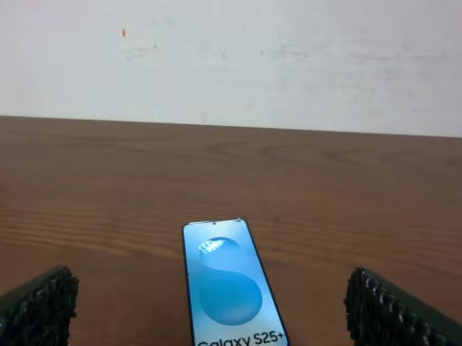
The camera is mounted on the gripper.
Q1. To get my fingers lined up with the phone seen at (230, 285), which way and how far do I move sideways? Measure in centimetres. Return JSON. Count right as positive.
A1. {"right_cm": 1.6}

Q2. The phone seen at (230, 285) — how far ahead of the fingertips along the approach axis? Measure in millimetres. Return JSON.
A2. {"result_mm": 141}

